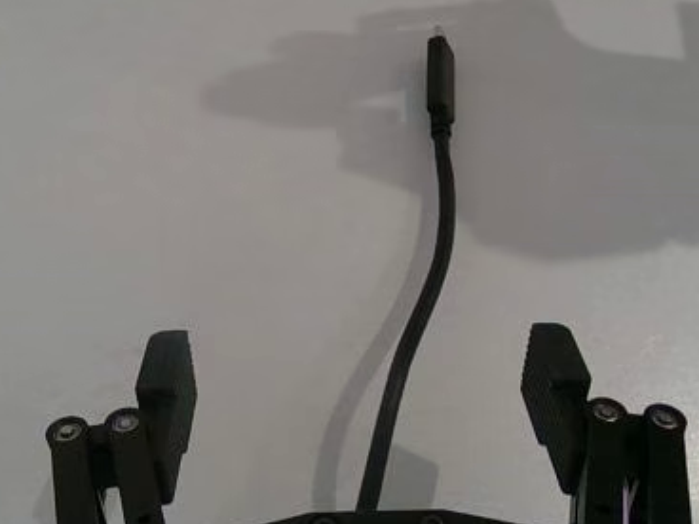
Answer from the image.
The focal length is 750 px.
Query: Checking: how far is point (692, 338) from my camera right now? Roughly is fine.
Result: 23 centimetres
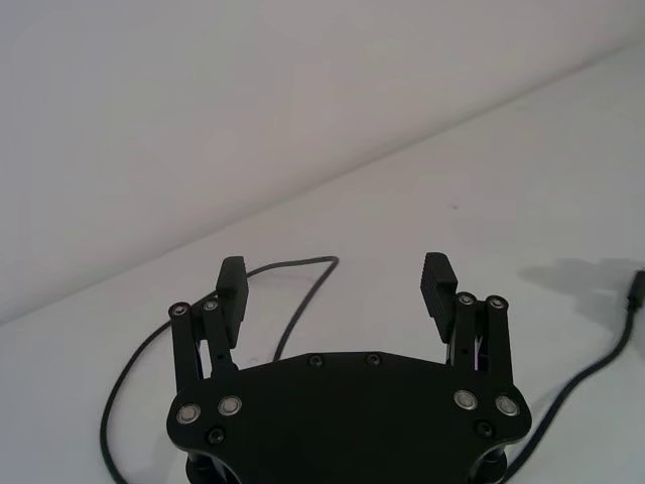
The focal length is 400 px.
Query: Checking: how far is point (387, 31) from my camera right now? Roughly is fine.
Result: 49 centimetres
